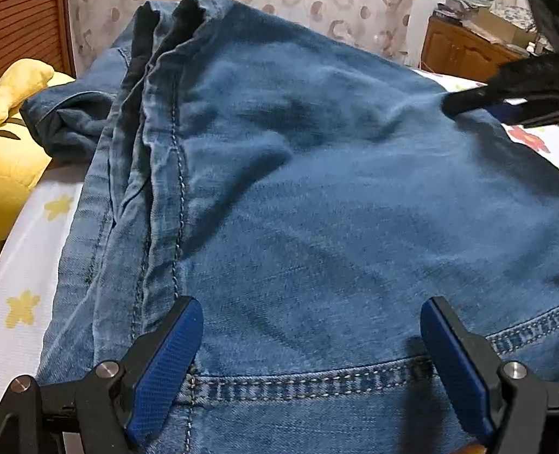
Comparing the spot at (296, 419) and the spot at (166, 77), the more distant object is the spot at (166, 77).
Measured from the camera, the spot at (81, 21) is 58.0 inches away.
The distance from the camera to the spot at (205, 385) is 3.6 inches.
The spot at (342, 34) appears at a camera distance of 71.8 inches.
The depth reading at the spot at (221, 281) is 4.6 inches.
